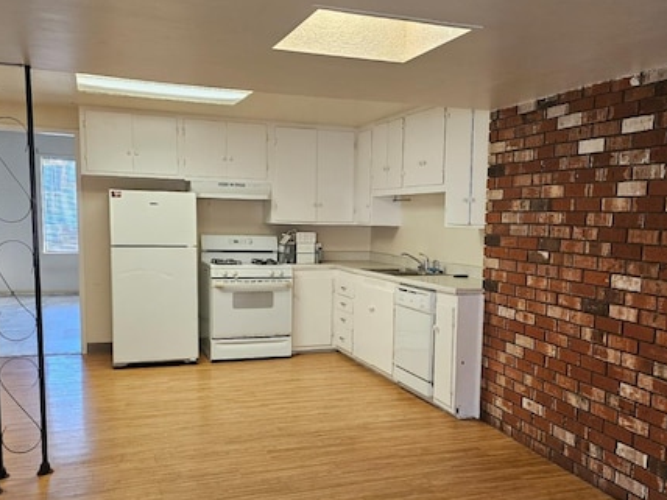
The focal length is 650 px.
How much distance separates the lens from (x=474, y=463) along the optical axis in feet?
11.6

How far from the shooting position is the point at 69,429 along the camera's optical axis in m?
4.17

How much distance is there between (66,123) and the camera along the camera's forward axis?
6.25m

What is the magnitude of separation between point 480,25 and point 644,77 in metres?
1.08

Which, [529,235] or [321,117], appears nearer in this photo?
[529,235]

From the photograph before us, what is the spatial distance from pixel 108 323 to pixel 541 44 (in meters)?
5.10

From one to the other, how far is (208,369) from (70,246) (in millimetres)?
6198

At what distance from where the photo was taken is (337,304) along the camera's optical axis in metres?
6.36

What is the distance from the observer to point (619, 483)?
3.02 m

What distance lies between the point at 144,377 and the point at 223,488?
247cm

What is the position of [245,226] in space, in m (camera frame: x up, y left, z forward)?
(0.23, 0.89, 6.80)

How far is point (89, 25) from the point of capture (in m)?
2.61

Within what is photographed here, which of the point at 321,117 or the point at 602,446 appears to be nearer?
the point at 602,446

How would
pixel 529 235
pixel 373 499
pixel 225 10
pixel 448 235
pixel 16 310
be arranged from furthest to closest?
pixel 16 310, pixel 448 235, pixel 529 235, pixel 373 499, pixel 225 10

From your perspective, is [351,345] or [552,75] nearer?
[552,75]

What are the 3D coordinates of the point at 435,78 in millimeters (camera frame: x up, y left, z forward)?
(859, -518, 3285)

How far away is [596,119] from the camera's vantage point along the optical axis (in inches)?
130

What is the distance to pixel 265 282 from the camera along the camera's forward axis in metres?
6.03

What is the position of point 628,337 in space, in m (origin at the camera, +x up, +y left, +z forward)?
(-0.42, -1.43, 3.00)

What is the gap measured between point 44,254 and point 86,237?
4.85m

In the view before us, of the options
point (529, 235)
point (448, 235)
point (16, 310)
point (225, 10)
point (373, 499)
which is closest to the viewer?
point (225, 10)

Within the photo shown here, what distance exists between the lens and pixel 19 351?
672 centimetres

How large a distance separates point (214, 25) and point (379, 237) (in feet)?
15.3
